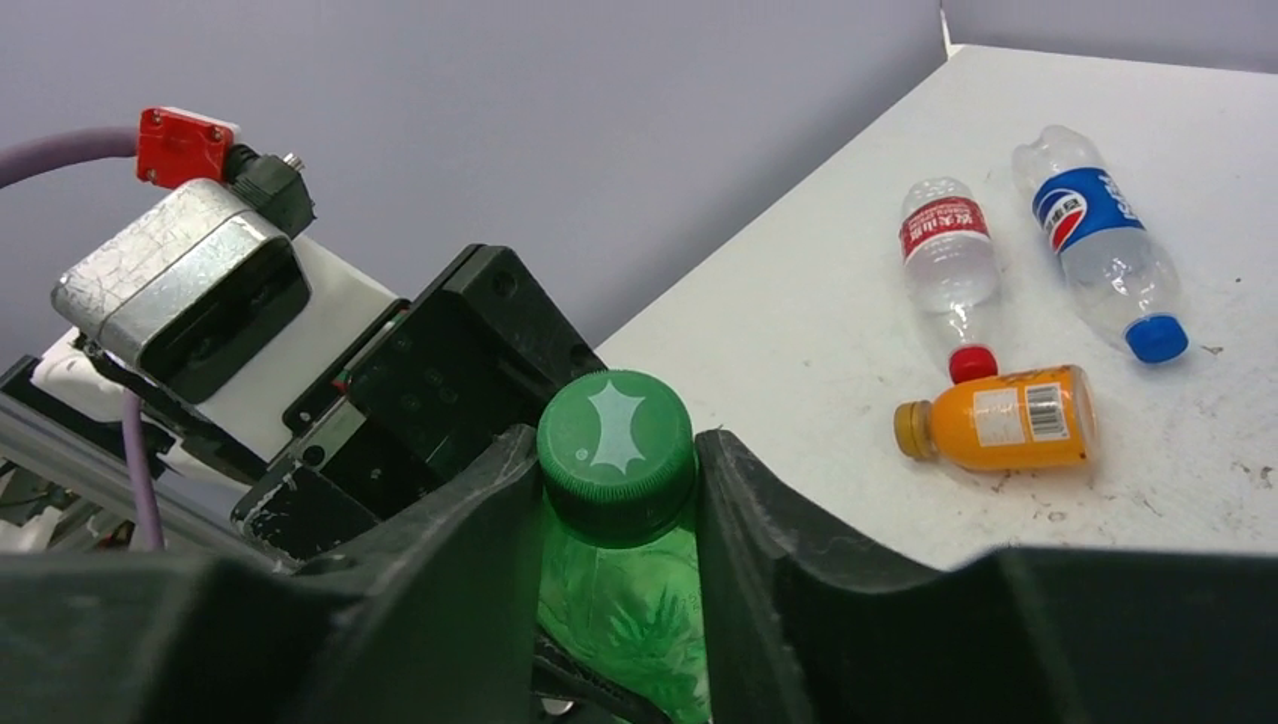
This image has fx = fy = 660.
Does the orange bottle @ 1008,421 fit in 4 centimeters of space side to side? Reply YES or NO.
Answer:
NO.
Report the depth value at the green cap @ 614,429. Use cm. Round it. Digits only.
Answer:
12
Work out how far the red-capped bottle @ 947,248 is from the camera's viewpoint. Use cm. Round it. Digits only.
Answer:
53
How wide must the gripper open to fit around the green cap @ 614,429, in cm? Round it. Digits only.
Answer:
3
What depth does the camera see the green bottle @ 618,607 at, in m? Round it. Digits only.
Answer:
0.15
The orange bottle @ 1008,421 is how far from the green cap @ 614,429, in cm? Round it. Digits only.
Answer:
37
